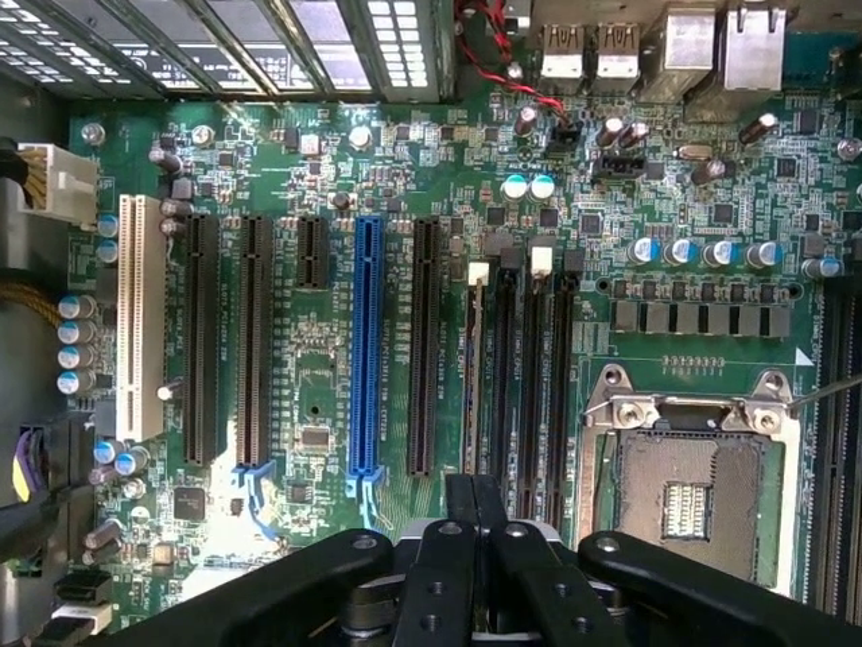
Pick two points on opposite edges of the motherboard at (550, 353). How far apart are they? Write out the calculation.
Actual size ≈ 26.4 cm
Opposite edges: (90, 364), (820, 347)
Size in the image = √((820 − 90)² + (364 − 347)²) = 730 px
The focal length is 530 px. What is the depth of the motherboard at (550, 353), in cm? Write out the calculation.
Depth = focal length × actual size / size in the image = 530 × 26.4 / 730 = 19.2 cm
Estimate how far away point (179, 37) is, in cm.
15.1
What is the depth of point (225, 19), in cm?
14.1
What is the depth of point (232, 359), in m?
0.196
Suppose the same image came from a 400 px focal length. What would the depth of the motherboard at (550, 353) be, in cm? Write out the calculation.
Depth = focal length × actual size / size in the image = 400 × 26.4 / 730 = 14.5 cm
